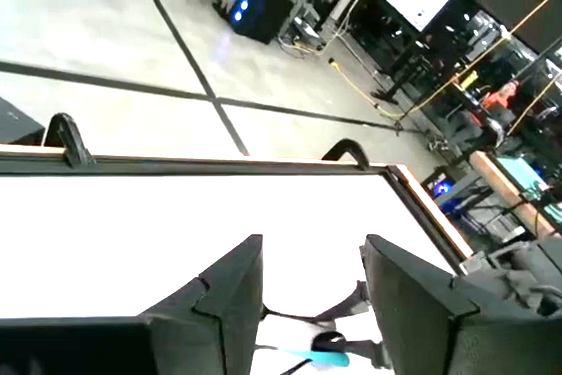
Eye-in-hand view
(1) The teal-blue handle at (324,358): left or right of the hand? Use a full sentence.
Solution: To line up with the teal-blue handle at (324,358), the gripper must shift right.
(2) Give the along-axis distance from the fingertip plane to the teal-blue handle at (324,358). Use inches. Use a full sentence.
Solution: The teal-blue handle at (324,358) lies ahead of the gripper tips, along the gripper axis, by 8.2 inches.
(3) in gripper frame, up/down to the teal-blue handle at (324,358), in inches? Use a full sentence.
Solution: For the arm to point straight at the teal-blue handle at (324,358), its up/down shift in the gripper's own frame is 10.4 inches down.
